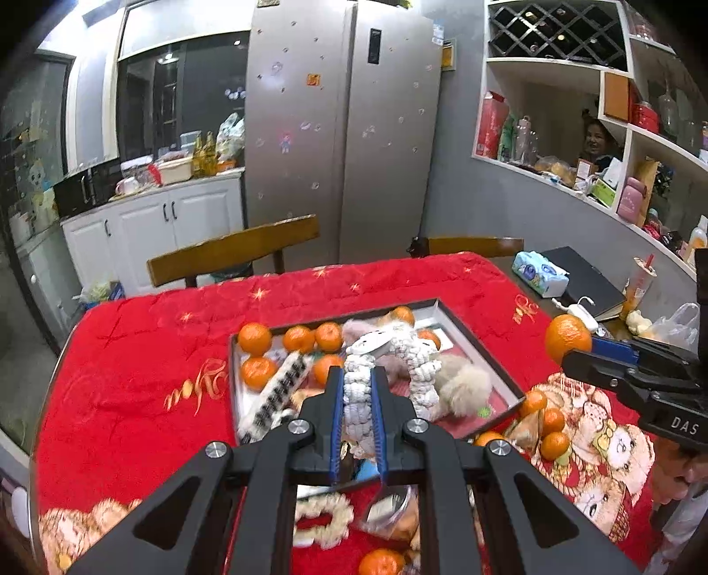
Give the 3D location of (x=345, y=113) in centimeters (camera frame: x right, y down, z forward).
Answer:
(-4.2, -81.3, 95.8)

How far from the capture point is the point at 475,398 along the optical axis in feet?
0.807

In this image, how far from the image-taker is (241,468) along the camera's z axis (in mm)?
64

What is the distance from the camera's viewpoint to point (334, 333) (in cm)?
34.1

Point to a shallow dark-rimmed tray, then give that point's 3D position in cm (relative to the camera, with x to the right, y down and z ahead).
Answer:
(487, 354), at (17.8, 6.9, 32.9)

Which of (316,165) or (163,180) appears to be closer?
(316,165)

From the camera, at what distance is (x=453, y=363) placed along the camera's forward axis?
27.0cm

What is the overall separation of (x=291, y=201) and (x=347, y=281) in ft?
2.610

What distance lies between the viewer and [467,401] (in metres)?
0.246

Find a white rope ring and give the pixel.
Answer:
(323, 520)

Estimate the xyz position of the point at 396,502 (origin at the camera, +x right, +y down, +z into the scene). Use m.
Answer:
(0.034, 0.164, 0.177)

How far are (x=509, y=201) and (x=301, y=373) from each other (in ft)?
3.426

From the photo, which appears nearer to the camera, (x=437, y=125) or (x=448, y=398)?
(x=448, y=398)

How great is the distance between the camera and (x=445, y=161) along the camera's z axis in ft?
3.897

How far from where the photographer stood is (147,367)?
0.957 ft

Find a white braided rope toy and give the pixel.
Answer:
(416, 358)

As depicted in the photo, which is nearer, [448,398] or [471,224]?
[448,398]

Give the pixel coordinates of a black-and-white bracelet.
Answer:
(279, 392)

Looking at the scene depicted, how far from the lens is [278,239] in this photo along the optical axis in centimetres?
73.9

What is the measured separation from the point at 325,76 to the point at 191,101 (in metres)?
1.133

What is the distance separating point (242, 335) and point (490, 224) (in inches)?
43.40
